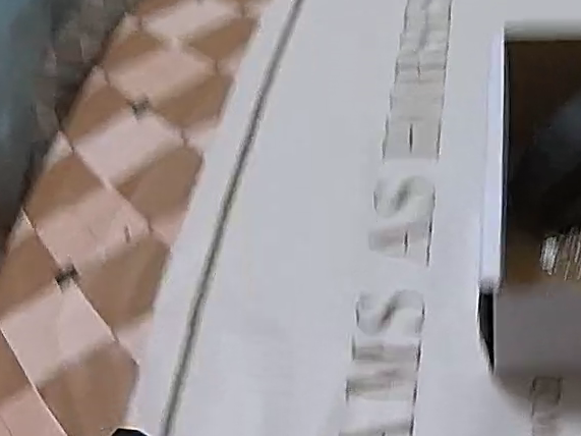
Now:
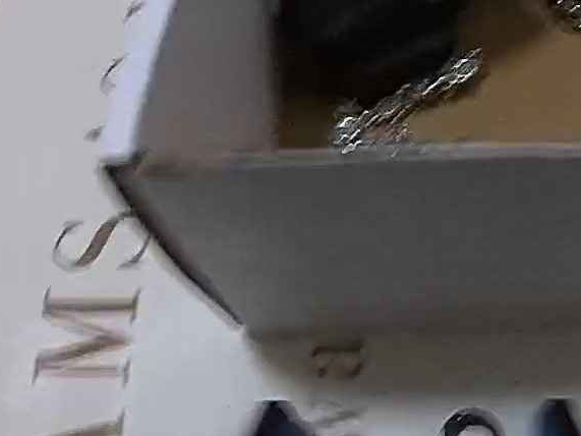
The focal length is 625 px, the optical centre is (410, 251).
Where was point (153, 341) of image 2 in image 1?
[431, 375]
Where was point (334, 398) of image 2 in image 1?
[544, 411]
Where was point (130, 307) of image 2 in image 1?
[414, 353]
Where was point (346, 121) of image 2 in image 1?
[549, 251]
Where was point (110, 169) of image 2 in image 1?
[487, 288]
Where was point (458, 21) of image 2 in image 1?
out of view
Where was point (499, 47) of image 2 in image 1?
out of view
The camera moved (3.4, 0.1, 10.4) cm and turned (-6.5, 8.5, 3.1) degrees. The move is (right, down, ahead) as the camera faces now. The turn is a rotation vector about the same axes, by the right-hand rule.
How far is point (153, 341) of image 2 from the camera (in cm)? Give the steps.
Same point in image 1: (431, 375)
Lens distortion: too large to triangulate
Estimated depth ≈ 13.6 cm
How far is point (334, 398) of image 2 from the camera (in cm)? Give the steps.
Same point in image 1: (544, 411)
Lens distortion: too large to triangulate
Estimated depth ≈ 13.0 cm
